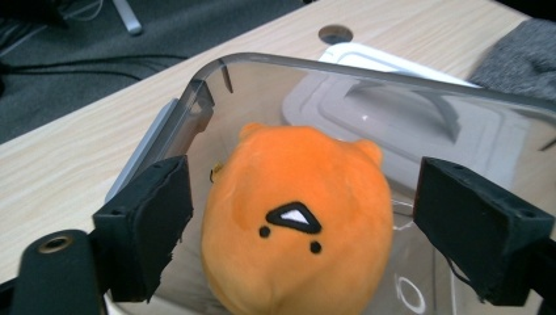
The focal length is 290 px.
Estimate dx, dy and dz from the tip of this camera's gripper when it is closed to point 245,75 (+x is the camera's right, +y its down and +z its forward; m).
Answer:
(-0.032, -0.064, 0.083)

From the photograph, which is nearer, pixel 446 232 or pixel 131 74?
pixel 446 232

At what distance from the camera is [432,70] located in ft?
1.20

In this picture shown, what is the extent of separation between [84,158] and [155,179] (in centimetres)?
29.5

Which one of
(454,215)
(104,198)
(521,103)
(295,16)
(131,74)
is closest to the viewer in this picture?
(454,215)

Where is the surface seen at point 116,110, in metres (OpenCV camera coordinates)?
(-0.199, -0.057, 0.347)

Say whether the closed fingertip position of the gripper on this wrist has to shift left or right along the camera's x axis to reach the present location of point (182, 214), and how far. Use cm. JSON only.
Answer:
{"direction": "left", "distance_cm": 3.9}

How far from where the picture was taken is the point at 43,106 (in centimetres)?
122.3

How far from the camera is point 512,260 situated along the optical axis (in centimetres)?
6.1

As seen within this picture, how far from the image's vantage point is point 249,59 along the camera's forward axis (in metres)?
0.19

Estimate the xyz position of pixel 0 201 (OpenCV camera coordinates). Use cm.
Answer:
(-28.0, 4.4, 28.6)

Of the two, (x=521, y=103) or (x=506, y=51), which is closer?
(x=521, y=103)

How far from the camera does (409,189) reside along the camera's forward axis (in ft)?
0.91

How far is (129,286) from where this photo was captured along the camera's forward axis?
0.07 meters

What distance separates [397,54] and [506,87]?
13.1 centimetres

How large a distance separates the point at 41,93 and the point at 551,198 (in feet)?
5.53

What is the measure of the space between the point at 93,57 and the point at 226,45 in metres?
1.33

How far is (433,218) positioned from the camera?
8.4 centimetres

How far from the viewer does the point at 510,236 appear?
0.06 meters

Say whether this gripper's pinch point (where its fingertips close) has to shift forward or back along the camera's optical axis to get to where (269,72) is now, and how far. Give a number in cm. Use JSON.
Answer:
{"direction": "forward", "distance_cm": 7.9}

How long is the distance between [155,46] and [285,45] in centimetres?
125.8

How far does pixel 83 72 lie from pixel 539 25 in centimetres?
160.0

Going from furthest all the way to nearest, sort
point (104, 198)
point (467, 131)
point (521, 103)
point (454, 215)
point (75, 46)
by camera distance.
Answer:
point (75, 46), point (467, 131), point (104, 198), point (521, 103), point (454, 215)

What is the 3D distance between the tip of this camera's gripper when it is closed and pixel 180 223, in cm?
5.0

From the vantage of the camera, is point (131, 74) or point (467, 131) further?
point (131, 74)

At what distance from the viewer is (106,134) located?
0.33 meters

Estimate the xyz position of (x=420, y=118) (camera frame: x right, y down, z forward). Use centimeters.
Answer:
(16.4, -4.5, 32.6)
